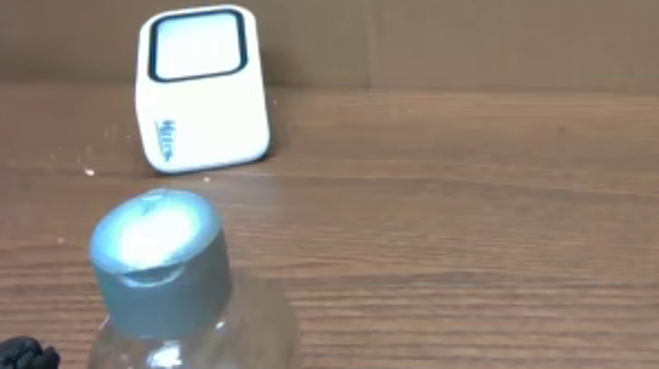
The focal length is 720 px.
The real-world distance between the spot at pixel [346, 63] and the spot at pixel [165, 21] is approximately 0.16 m.
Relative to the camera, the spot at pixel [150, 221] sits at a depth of 0.18 m.
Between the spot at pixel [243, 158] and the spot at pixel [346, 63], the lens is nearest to the spot at pixel [243, 158].
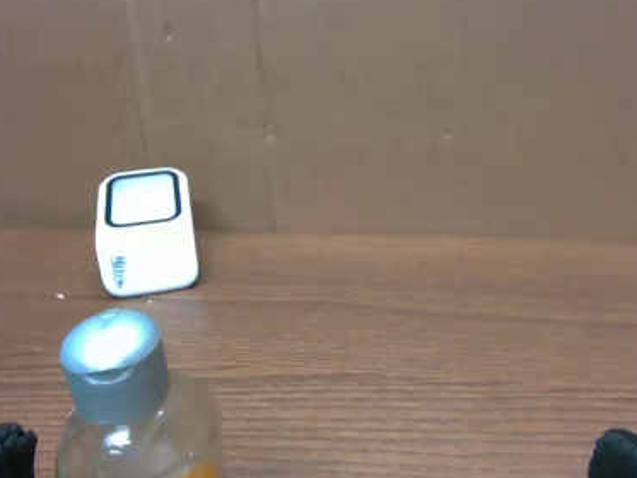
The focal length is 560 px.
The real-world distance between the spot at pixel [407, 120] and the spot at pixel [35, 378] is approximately 0.41 m.
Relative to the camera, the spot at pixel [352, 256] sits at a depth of 0.59 m.
